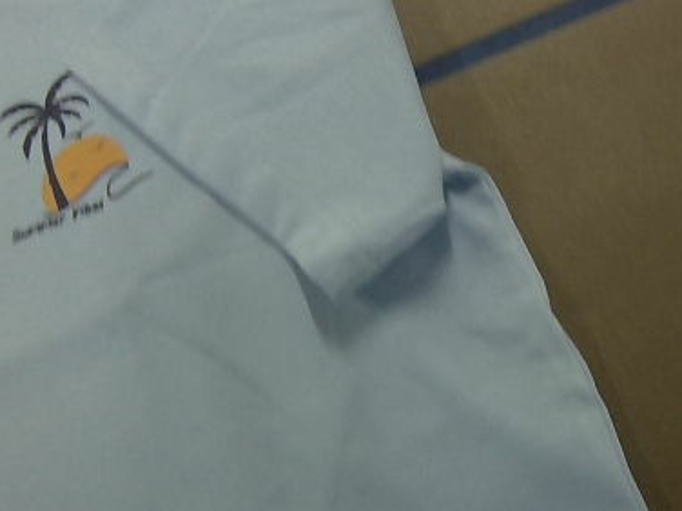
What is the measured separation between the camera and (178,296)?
1.059 ft

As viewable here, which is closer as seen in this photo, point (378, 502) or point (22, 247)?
point (378, 502)

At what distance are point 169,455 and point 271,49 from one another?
0.536ft

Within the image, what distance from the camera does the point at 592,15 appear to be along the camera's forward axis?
1.049 feet

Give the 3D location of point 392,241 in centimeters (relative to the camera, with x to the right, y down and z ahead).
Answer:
(1.8, -0.5, 29.2)

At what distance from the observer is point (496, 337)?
28.5 centimetres

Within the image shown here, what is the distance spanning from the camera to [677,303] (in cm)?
27.5

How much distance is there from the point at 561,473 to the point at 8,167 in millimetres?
253

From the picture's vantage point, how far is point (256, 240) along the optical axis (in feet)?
1.054

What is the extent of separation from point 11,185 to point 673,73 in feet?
0.880

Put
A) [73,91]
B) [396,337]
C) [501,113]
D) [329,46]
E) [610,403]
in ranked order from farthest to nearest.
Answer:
[73,91] > [329,46] > [501,113] > [396,337] > [610,403]

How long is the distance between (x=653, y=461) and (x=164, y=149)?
0.219m

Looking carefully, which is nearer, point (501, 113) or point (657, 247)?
point (657, 247)

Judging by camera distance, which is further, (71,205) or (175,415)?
(71,205)

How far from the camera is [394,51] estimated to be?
0.328m

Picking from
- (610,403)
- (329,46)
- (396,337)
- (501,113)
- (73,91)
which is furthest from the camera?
(73,91)

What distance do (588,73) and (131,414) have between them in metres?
0.211

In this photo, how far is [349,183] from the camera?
0.311m

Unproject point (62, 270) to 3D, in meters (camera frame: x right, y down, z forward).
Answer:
(-0.107, 0.006, 0.340)

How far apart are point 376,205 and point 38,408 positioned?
0.144 meters

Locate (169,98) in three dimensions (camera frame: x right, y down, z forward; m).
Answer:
(-0.070, -0.065, 0.353)

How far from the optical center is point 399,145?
30.9cm

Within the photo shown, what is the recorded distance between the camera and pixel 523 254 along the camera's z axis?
0.292 meters
